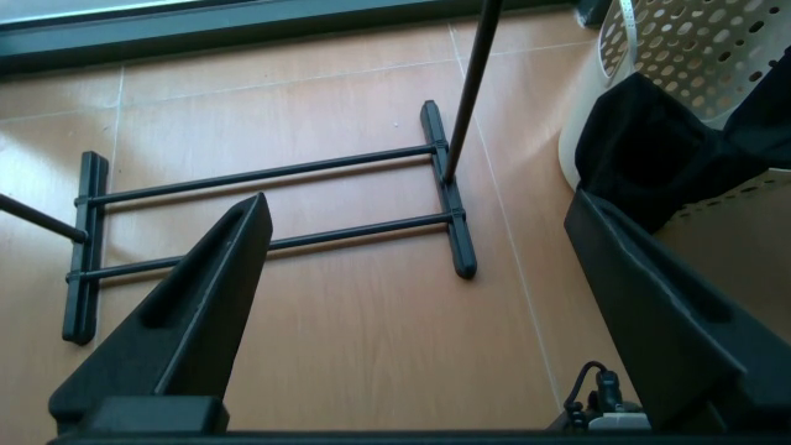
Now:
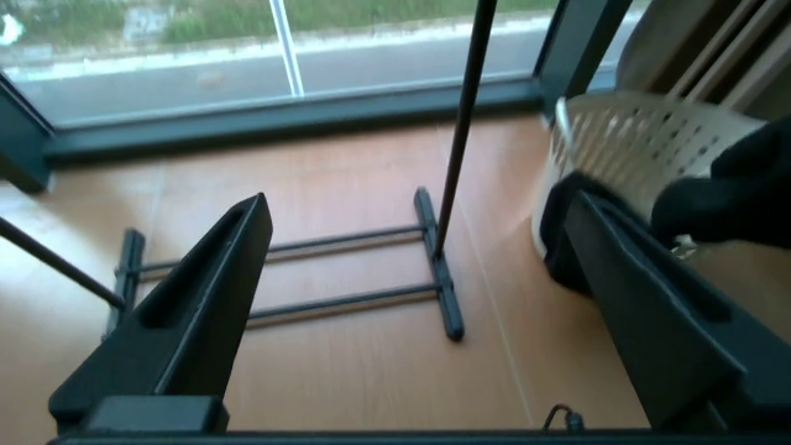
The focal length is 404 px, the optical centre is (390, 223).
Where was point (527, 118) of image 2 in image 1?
[557, 14]
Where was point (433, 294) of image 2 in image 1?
[441, 226]
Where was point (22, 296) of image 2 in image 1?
out of view
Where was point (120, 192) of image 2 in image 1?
[75, 107]
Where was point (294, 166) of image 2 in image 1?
[278, 75]
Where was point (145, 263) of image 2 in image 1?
[109, 193]
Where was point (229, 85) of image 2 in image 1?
out of view
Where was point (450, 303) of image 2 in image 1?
[461, 236]
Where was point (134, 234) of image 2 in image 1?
[94, 158]
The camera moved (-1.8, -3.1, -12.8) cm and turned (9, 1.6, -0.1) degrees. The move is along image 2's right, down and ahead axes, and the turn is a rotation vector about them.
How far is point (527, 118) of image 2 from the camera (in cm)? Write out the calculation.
Match in image 1: (557, 14)
Lens distortion: small
Corrected for the turn = (557, 14) rotated by (-9, -1.6, 0.1) degrees = (534, 91)
Disparity in y = 91 - 118 = -27 px
Pixels from centre = 91 - 223 = -132 px
Depth = (focal length × move down - pixels from centre × move ahead) / disparity = (404 × (-3.1) - (-132) × (-12.8)) / (-27) = (-1252.4 - 1689.6) / (-27) = -2942 / (-27) = 109.0 cm
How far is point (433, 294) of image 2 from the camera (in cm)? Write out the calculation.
Match in image 1: (441, 226)
Lens distortion: small
Corrected for the turn = (441, 226) rotated by (-9, -1.6, 0.1) degrees = (430, 290)
Disparity in y = 290 - 294 = -4 px, too small to triangulate
Depth ≈ 83.2 cm
